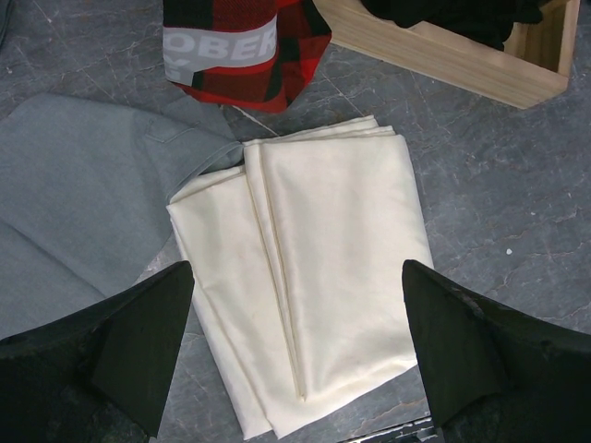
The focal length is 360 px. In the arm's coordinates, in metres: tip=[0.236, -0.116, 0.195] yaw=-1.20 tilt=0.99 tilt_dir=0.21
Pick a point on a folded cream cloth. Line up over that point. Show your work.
Folded cream cloth: at (323, 267)
Going straight down, the gripper lands at: (251, 261)
Error right in the image ~ 0.064 m
Error up in the image ~ -0.006 m
Image right, in the arm's axes = (cos(yaw), sin(yaw)) = (cos(-1.20), sin(-1.20)) = (0.362, -0.932)
Image up, in the arm's axes = (-sin(yaw), cos(yaw)) = (0.932, 0.362)
Move = error right * image right + error up * image up = 0.064 * (0.362, -0.932) + (-0.006) * (0.932, 0.362) = (0.018, -0.062) m
Target = tip + move = (0.236, -0.116) + (0.018, -0.062) = (0.254, -0.178) m
Distance to move = sqrt(0.018**2 + (-0.062)**2) = 0.065 m
Lined up already (within 0.02 m)? 0.065 >= 0.02, so no
